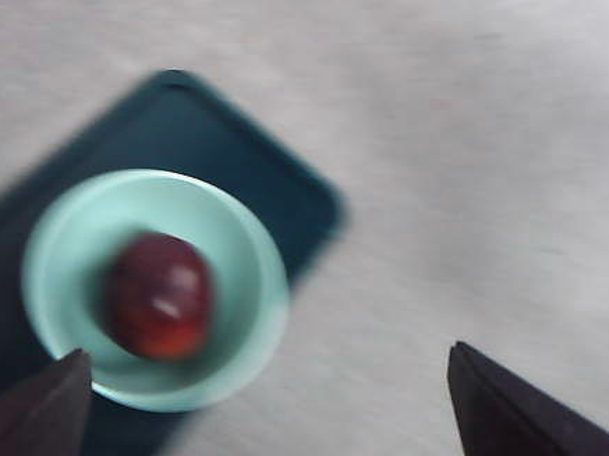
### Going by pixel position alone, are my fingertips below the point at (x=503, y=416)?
No.

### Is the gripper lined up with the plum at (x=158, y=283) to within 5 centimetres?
no

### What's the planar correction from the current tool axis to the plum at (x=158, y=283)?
You'd move 5.7 centimetres left and 7.0 centimetres down.

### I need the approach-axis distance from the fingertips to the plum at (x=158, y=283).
About 17.1 centimetres, forward only.

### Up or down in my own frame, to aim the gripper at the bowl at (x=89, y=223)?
You'd move down.

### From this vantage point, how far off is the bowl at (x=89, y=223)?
Roughly 33.8 centimetres.

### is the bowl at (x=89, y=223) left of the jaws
yes

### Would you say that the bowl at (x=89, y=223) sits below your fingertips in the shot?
No.

